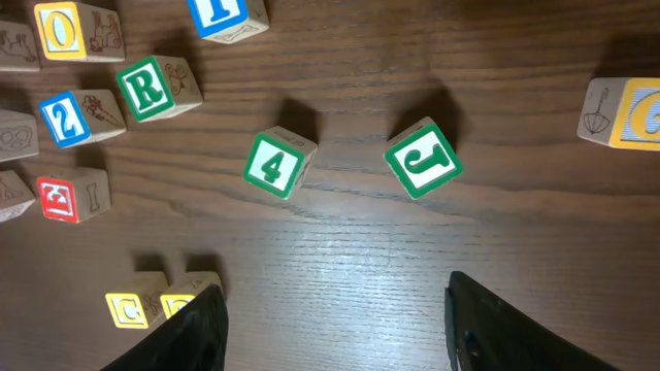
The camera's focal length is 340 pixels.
1. If the image were rotated by two quarter turns, would the yellow block at pixel (56, 14) sit on the right or left?
right
2. If this photo were printed on thin paper and viewed from the printed side, on which side would the yellow block at pixel (56, 14) be: right or left?
left
3. In a coordinate system for this image where y increases upward, would the yellow cube at pixel (196, 281) get a higher y value than the yellow block at pixel (56, 14)?
no
